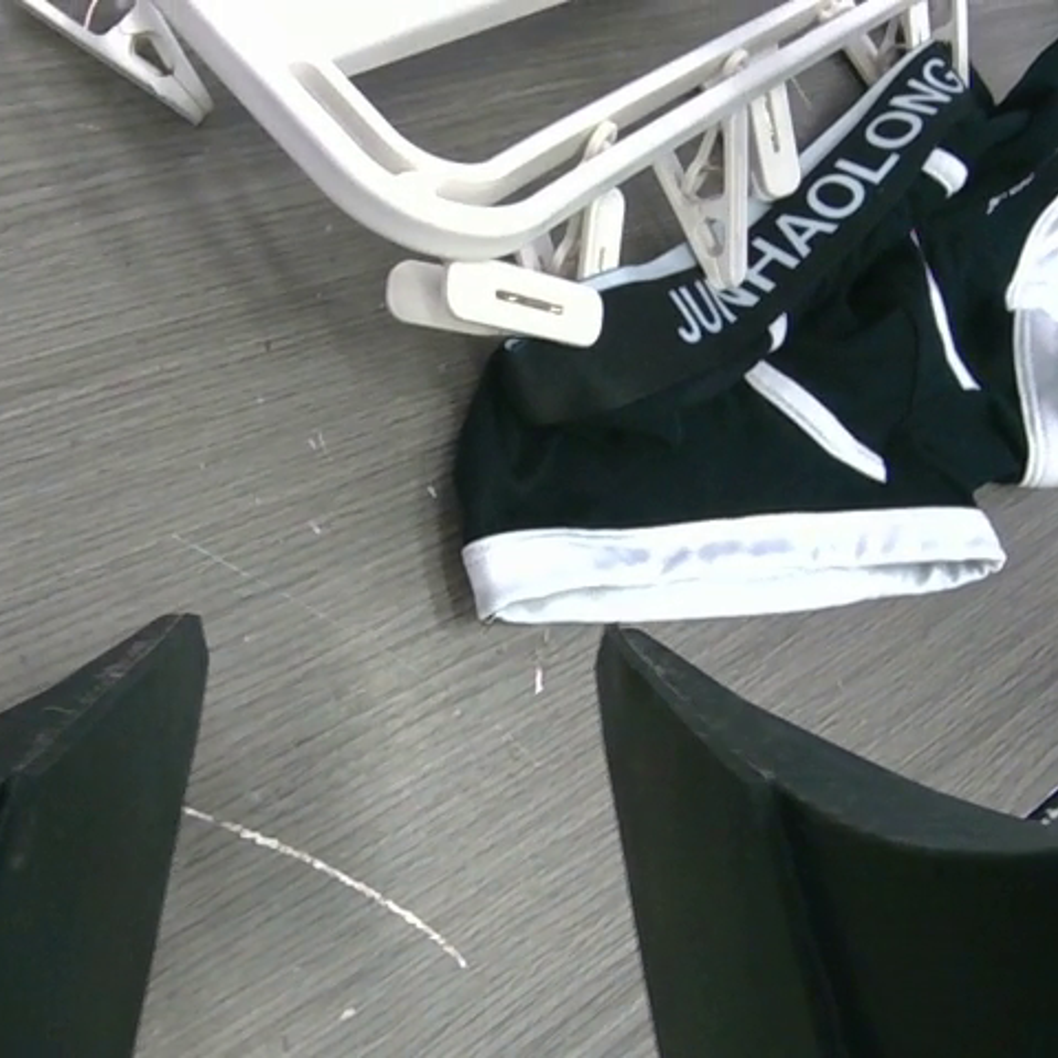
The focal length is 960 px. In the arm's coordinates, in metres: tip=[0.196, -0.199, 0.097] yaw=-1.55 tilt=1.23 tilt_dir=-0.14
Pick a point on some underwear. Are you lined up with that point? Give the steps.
Underwear: at (750, 483)
Going straight down, the gripper lands at: (254, 714)
Gap right in the image ≈ 0.147 m
Gap up in the image ≈ 0.075 m
Image right, in the arm's axes = (cos(yaw), sin(yaw)) = (cos(-1.55), sin(-1.55)) = (0.021, -1.000)
Image up, in the arm's axes = (-sin(yaw), cos(yaw)) = (1.000, 0.021)
Move = gap right · image right + gap up · image up = 0.147 · (0.021, -1.000) + 0.075 · (1.000, 0.021) = (0.078, -0.145) m
Goal = tip + move = (0.196, -0.199) + (0.078, -0.145) = (0.274, -0.344) m
Length of the move = √(0.078² + (-0.145)²) = 0.165 m
Lined up (within 0.02 m)? 0.165 ≥ 0.02, so no
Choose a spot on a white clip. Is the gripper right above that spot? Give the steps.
White clip: at (126, 42)
Going straight down, the gripper lands at: (254, 714)
Gap right in the image ≈ -0.047 m
Gap up in the image ≈ 0.165 m
Image right, in the arm's axes = (cos(yaw), sin(yaw)) = (cos(-1.55), sin(-1.55)) = (0.021, -1.000)
Image up, in the arm's axes = (-sin(yaw), cos(yaw)) = (1.000, 0.021)
Move = gap right · image right + gap up · image up = -0.047 · (0.021, -1.000) + 0.165 · (1.000, 0.021) = (0.164, 0.050) m
Goal = tip + move = (0.196, -0.199) + (0.164, 0.050) = (0.360, -0.149) m
Length of the move = √(0.164² + 0.050²) = 0.171 m
Lined up (within 0.02 m)? 0.171 ≥ 0.02, so no
